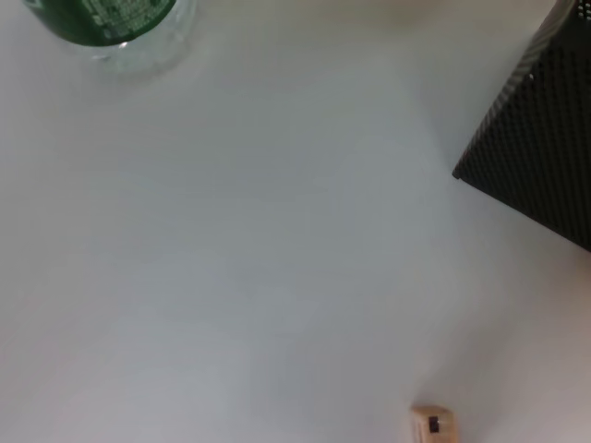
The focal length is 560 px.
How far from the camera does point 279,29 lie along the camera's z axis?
23.3 cm

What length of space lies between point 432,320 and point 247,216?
80 mm

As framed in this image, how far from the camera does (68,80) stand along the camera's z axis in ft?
0.76

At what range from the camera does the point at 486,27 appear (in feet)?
0.75

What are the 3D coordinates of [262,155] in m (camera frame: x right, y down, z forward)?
(-0.016, -0.027, 0.222)

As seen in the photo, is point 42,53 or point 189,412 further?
point 42,53

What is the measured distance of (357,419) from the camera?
0.20 meters

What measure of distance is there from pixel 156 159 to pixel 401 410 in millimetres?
133

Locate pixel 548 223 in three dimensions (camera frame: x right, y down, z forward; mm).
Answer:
(90, 0, 206)

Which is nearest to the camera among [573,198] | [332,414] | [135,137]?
[573,198]

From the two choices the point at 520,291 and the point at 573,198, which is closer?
the point at 573,198

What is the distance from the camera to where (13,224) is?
220 millimetres

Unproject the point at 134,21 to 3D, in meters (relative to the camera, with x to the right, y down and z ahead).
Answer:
(-0.057, -0.069, 0.194)

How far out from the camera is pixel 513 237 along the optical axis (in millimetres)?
211

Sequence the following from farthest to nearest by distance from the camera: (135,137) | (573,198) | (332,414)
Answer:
(135,137) > (332,414) > (573,198)

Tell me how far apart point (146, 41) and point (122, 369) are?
12.2 cm

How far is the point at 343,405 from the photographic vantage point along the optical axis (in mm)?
201

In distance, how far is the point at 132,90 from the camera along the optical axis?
0.755ft

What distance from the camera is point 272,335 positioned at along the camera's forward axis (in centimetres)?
20.7

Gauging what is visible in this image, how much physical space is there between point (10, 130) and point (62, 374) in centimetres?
10.0

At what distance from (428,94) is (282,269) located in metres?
0.09

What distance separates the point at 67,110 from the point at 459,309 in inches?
6.82

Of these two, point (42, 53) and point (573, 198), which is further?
point (42, 53)
